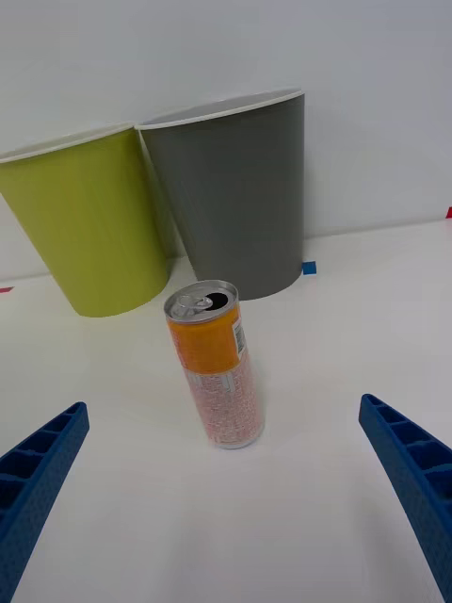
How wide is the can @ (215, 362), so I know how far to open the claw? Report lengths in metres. Probably around 0.048 metres.
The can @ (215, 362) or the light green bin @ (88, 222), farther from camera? I think the light green bin.
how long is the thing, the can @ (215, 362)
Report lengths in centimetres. It's 13.7 centimetres long.
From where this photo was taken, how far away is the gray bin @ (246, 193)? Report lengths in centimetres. Depth: 41.1 centimetres.
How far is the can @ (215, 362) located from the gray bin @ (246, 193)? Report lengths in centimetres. About 23.0 centimetres.
